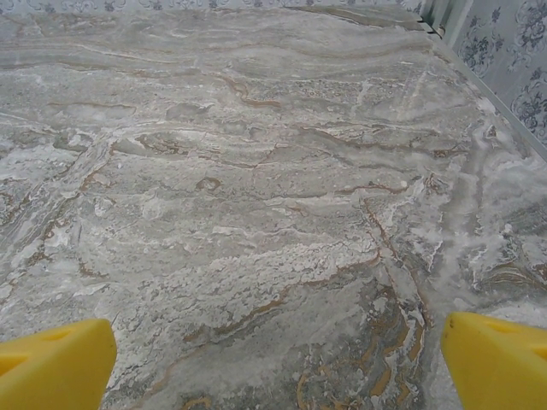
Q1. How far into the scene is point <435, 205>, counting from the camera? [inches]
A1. 8.0 in

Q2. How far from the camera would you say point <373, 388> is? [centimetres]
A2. 14.0 cm

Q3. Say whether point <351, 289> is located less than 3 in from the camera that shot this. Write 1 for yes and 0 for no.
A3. 0

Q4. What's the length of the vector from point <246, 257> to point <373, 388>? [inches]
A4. 3.3 in

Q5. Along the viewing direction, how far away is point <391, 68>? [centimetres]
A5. 30.2 cm

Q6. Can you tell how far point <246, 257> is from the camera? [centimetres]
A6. 17.7 cm

